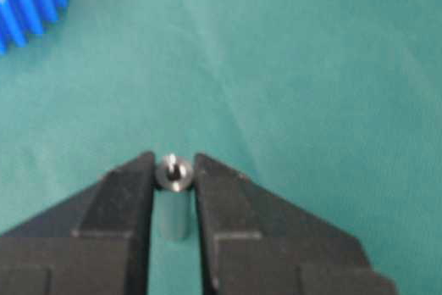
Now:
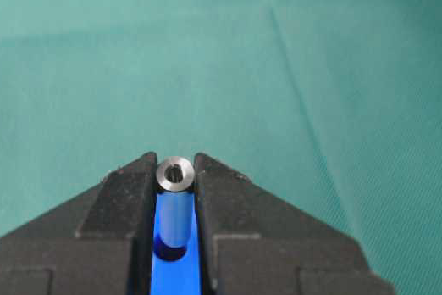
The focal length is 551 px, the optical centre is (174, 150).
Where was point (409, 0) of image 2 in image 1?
out of view
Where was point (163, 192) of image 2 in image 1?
moved
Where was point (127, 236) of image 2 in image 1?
on the gripper
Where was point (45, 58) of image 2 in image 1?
out of view
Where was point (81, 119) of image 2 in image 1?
out of view
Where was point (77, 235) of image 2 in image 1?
on the gripper
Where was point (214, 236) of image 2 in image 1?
on the gripper
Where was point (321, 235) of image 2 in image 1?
on the gripper
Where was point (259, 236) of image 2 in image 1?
on the gripper
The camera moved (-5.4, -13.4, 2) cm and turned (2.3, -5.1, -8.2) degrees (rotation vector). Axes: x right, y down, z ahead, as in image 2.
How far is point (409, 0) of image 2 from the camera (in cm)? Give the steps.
Same point in image 1: out of view, so can't triangulate
Depth ≈ 33.3 cm
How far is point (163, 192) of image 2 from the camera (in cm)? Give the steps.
Same point in image 1: it moved, so can't triangulate
Depth ≈ 14.2 cm
